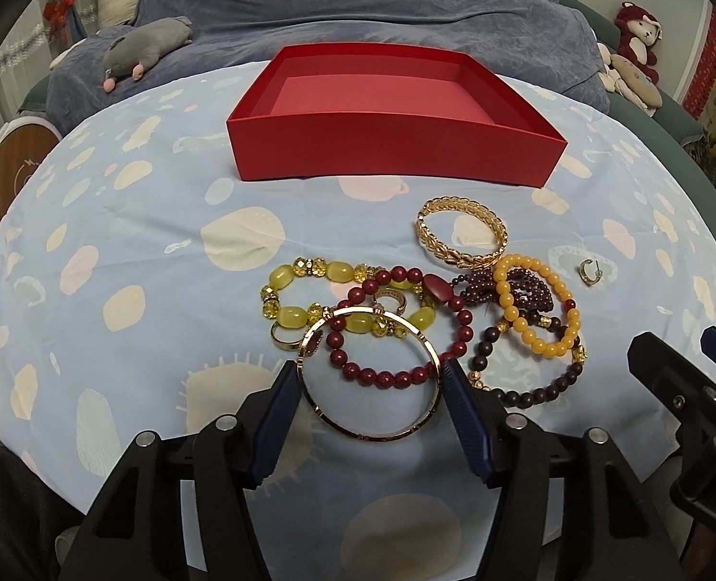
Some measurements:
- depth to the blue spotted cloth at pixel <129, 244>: 160 mm.
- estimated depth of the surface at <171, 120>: 256 mm.
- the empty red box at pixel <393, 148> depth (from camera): 174 mm.
